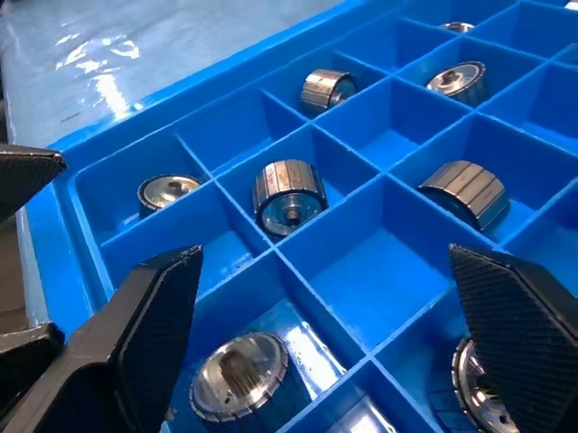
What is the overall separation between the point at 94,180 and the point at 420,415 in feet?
0.55

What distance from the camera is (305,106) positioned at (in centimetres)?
20.9

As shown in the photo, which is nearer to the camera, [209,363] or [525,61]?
[209,363]

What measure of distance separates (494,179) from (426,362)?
0.07 metres

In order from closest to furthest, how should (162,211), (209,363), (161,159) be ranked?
(209,363) → (162,211) → (161,159)

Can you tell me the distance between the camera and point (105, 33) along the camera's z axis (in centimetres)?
41.9

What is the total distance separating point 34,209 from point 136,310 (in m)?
0.12

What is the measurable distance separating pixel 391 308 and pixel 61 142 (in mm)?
168

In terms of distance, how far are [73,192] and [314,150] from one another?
11.5 centimetres

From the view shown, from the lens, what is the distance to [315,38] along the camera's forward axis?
8.19 inches

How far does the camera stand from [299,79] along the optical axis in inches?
8.44

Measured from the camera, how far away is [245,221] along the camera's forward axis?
15.1 centimetres

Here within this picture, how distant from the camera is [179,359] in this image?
8.1 centimetres

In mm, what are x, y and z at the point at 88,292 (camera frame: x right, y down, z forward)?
(-67, 26, 121)

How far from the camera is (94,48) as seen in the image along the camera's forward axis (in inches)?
15.67

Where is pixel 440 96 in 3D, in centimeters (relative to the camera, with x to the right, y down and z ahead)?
(7.5, -5.9, 17.2)

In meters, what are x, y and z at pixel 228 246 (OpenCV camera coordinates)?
(-0.028, 0.015, 0.177)

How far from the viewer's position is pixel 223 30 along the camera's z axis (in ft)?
1.22

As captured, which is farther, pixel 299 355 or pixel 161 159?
pixel 161 159

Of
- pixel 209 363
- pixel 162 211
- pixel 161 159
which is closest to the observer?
pixel 209 363

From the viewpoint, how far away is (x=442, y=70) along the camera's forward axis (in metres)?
0.20

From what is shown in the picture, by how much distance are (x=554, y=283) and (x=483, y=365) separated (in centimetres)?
2.6
